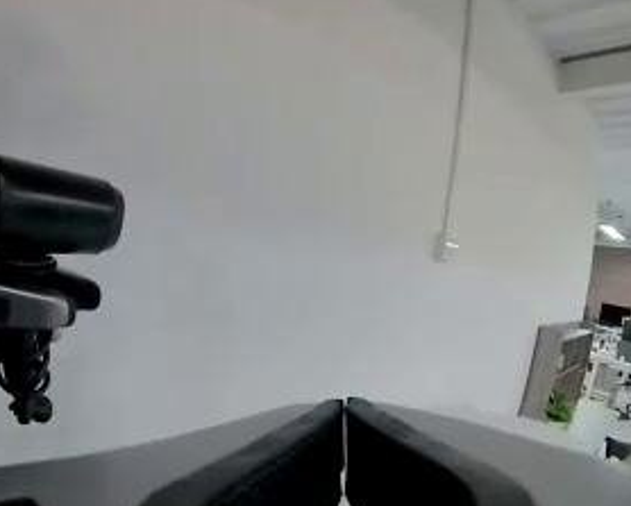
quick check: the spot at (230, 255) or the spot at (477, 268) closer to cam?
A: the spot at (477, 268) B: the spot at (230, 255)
B

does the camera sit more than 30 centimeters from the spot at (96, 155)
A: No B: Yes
B

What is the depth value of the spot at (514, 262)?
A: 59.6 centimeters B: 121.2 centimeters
B

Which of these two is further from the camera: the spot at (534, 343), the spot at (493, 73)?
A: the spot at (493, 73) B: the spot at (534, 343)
B

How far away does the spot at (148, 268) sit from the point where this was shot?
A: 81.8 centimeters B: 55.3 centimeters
B

